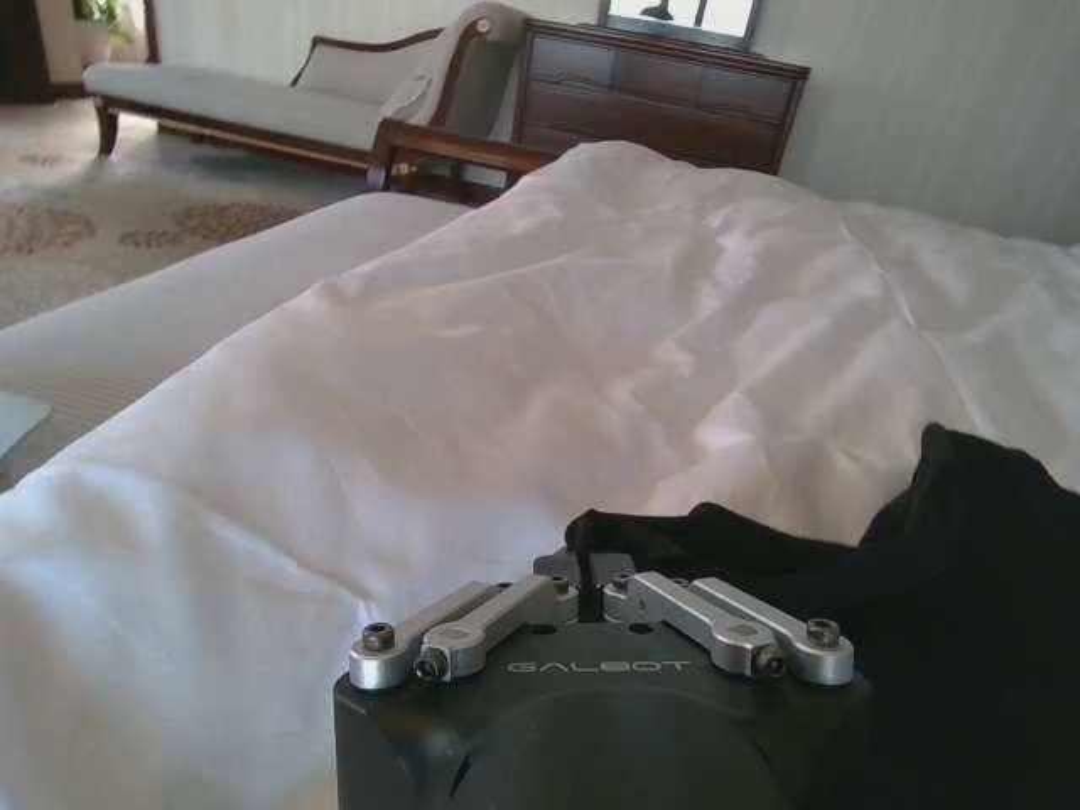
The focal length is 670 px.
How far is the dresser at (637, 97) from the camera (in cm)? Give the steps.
Actual size ≈ 110.9 cm
Opposite edges: (521, 81), (794, 119)
Size in the image = sqrt((794 - 521)^2 + (119 - 81)^2) = 276 px
Distance = focal length * actual size / size in the image = 670 * 110.9 / 276 = 269.2 cm
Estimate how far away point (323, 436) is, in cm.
27.7
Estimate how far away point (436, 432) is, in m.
0.317
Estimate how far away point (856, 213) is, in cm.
117.5
